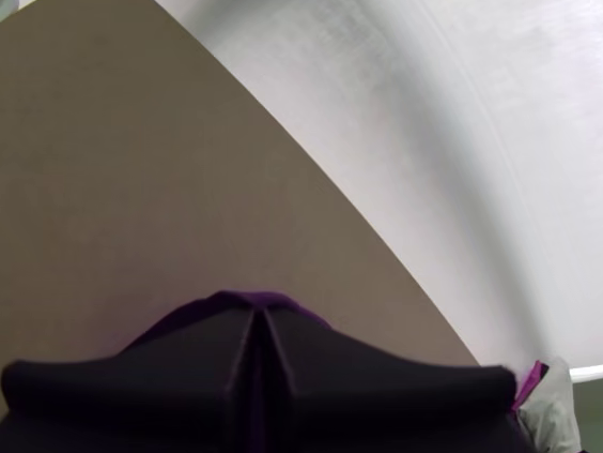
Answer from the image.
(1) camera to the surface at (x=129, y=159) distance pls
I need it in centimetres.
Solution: 26 centimetres
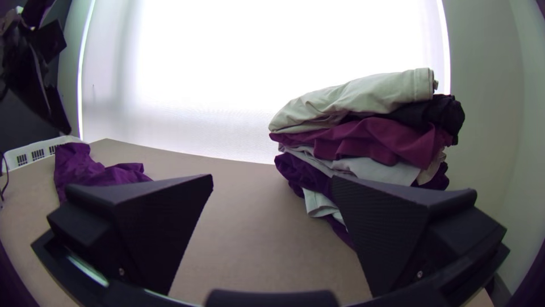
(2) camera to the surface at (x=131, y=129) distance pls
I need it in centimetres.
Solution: 73 centimetres
